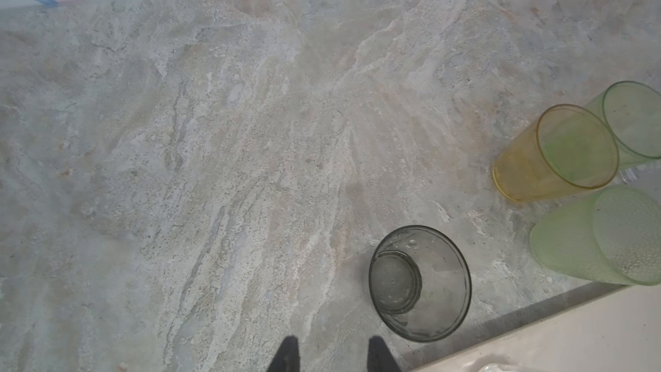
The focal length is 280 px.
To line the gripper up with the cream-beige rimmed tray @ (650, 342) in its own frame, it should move 310mm to the right and 159mm down.
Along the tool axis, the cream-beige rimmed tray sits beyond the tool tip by 117mm.
